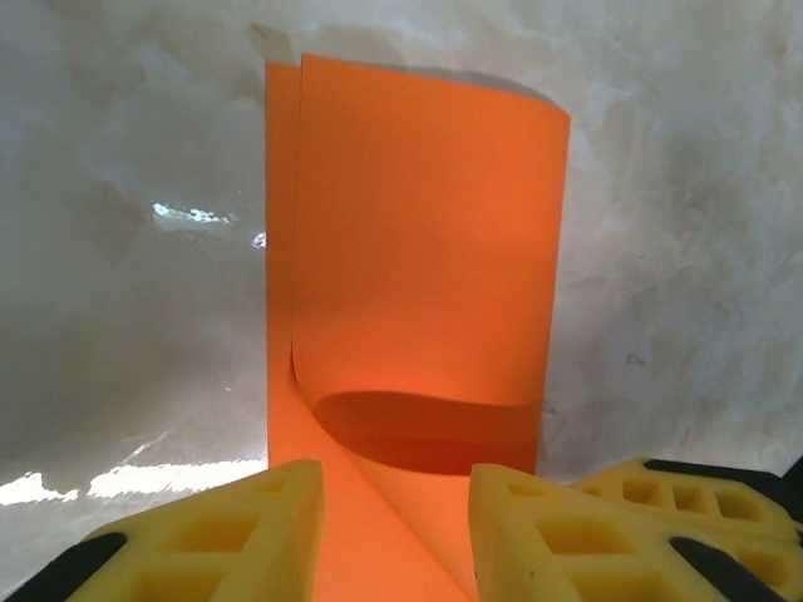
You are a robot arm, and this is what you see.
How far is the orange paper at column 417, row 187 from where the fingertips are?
about 0.075 metres
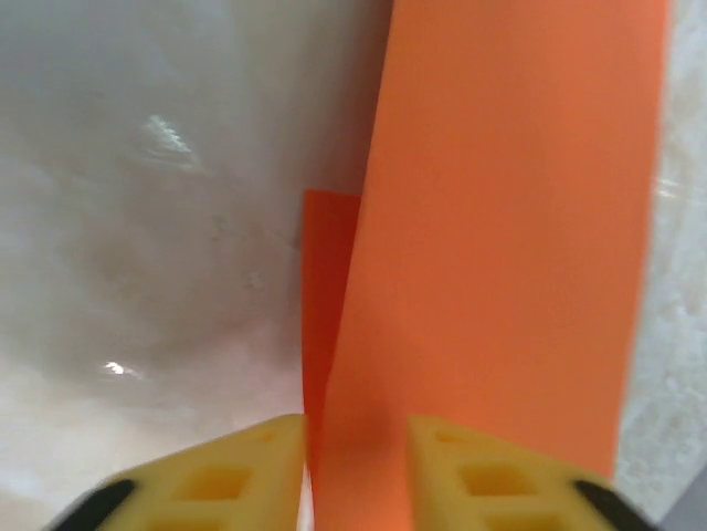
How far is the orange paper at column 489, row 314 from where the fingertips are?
about 0.057 metres
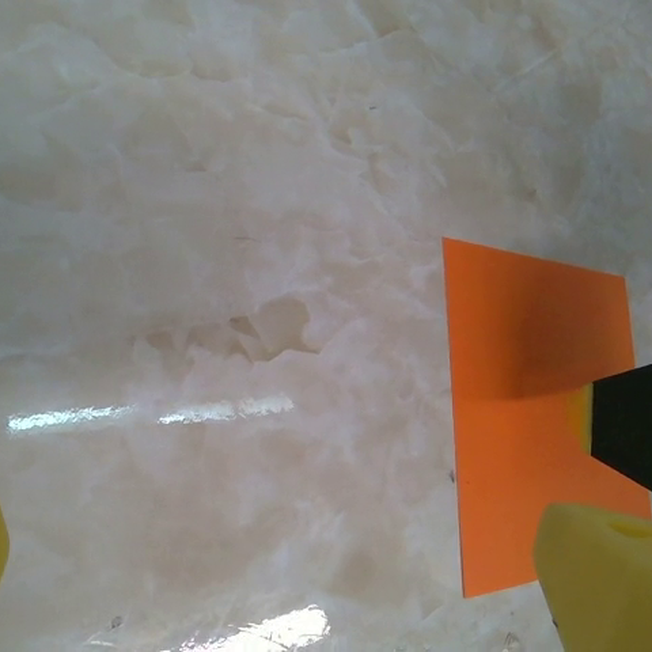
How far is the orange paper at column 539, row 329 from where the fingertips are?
about 0.293 metres
